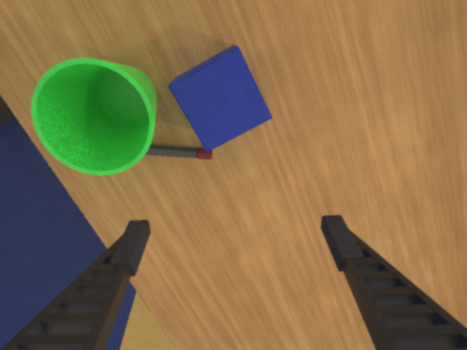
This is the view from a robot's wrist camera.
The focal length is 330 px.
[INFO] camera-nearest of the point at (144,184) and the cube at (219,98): cube at (219,98)
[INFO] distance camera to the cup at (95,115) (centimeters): 26.3
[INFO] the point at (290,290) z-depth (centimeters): 37.2
